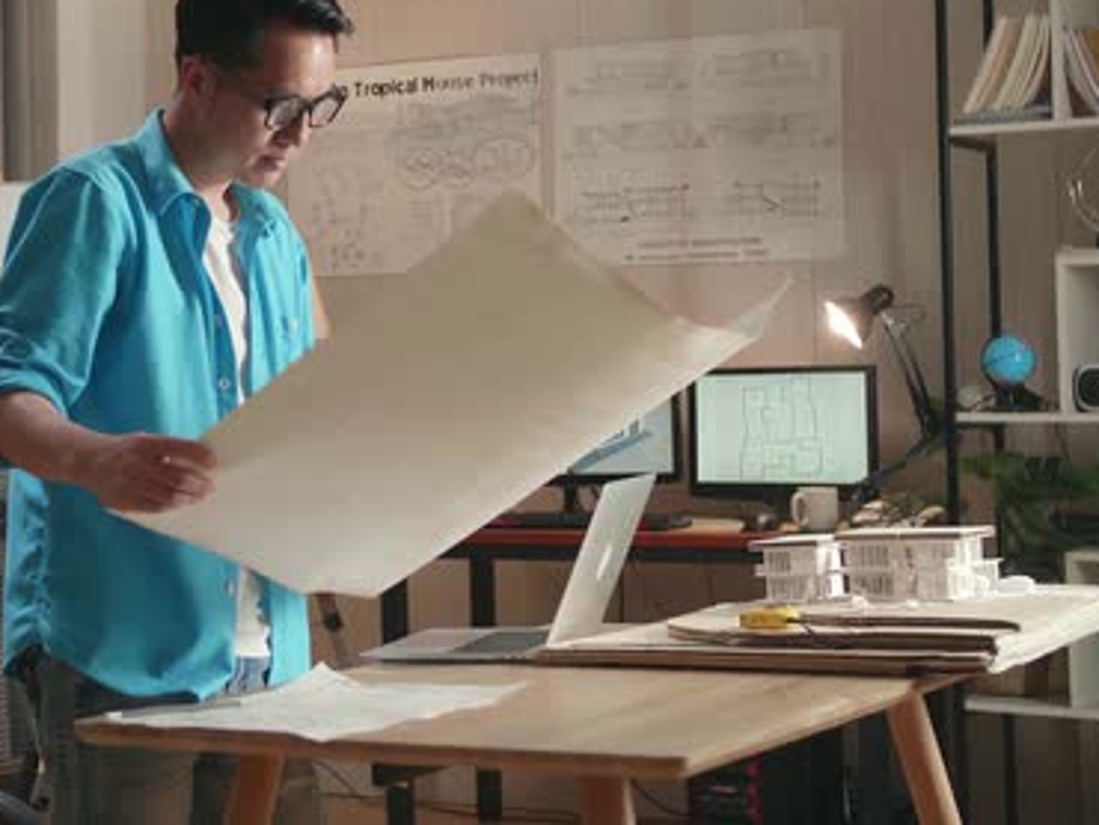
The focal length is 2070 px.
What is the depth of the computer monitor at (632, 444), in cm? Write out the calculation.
Endpoints: (558, 481), (682, 399)
Real span ≈ 33.7 cm
Apparent span = √((682 − 558)² + (481 − 399)²) = 149 px
Depth = focal length × real span ÷ apparent span = 2070 × 33.7 ÷ 149 = 468.2 cm
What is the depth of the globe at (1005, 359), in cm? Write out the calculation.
Endpoints: (980, 361), (1037, 360)
Real span ≈ 11.6 cm
Apparent span = √((1037 − 980)² + (361 − 360)²) = 57 px
Depth = focal length × real span ÷ apparent span = 2070 × 11.6 ÷ 57 = 421.3 cm
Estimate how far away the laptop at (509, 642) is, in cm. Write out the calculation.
Endpoints: (382, 663), (650, 474)
Real span ≈ 32.4 cm
Apparent span = √((650 − 382)² + (663 − 474)²) = 328 px
Depth = focal length × real span ÷ apparent span = 2070 × 32.4 ÷ 328 = 204.5 cm
